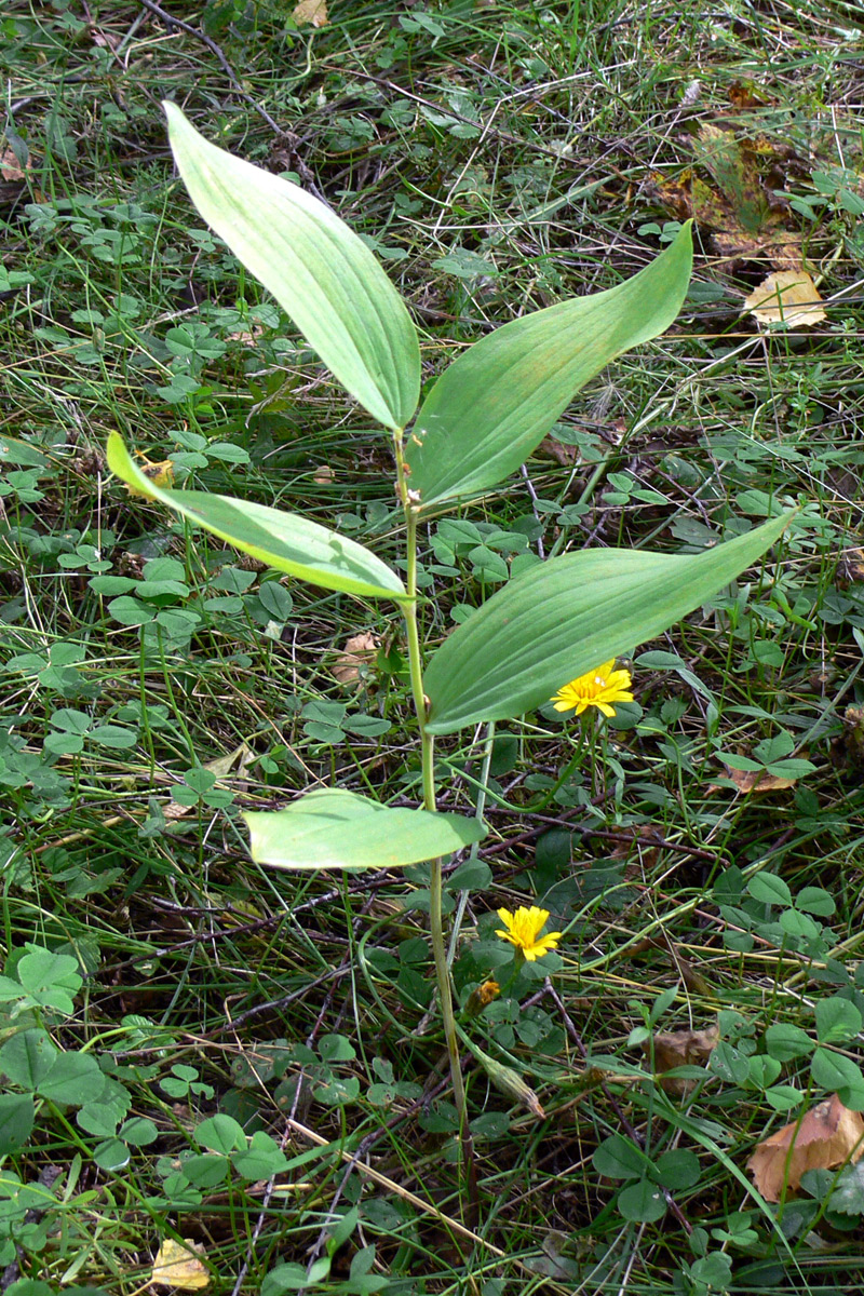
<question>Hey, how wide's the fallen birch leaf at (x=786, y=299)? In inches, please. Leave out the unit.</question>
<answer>1.2</answer>
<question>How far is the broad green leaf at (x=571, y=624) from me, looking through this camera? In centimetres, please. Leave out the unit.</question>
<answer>44.7</answer>
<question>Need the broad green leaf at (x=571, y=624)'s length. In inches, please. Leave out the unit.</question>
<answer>4.6</answer>
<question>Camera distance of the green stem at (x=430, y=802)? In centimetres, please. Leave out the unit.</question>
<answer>46.7</answer>
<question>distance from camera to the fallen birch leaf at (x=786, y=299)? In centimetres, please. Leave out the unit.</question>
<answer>83.2</answer>
